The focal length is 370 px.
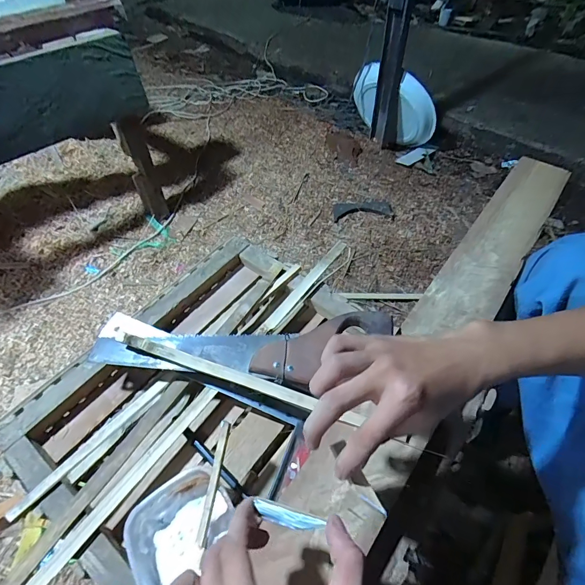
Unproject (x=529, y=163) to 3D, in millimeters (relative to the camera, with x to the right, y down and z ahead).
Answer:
(412, -225, 638)

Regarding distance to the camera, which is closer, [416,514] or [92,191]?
[416,514]

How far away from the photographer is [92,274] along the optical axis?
1094mm

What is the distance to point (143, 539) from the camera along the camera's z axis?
35.2cm

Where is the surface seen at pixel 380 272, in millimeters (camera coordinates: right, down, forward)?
(261, -59, 1084)

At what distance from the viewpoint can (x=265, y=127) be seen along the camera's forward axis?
5.540ft

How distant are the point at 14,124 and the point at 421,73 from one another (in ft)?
6.773

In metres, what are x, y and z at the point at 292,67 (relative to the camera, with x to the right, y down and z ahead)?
(-0.002, -1.370, 2.232)

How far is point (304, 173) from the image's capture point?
4.637 feet

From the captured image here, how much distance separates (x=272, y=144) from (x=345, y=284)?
2.729 ft

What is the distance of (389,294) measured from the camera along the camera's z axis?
1.025 m

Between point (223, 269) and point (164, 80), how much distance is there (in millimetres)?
2113

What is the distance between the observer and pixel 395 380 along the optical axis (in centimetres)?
26.2

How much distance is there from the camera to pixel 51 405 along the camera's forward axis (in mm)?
433

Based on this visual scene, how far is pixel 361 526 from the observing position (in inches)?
12.54

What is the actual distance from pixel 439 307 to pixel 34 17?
104.2 cm

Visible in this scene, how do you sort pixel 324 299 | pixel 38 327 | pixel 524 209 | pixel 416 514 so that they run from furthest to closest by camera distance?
pixel 38 327 > pixel 416 514 > pixel 524 209 > pixel 324 299

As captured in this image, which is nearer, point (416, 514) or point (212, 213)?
point (416, 514)

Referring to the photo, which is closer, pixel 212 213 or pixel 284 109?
pixel 212 213

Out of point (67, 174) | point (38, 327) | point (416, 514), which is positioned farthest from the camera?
point (67, 174)

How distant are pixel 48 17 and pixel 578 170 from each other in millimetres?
1669

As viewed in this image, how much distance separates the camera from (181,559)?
0.344 metres

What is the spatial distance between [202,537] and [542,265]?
469 millimetres
